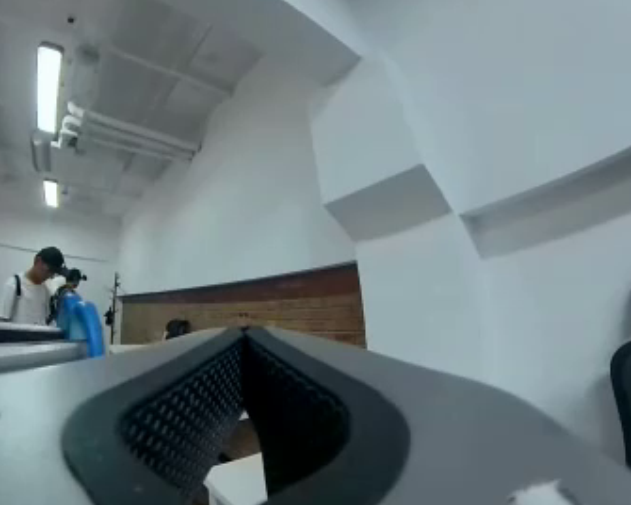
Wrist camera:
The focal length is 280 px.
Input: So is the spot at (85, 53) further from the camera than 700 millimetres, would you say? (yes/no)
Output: Yes.
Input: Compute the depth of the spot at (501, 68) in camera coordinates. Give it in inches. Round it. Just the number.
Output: 30
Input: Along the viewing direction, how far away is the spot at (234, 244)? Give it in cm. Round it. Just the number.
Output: 187
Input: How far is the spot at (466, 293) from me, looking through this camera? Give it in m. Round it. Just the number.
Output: 0.86
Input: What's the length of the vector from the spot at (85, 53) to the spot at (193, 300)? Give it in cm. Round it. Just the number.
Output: 225
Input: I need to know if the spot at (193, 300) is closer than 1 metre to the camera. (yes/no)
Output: No.
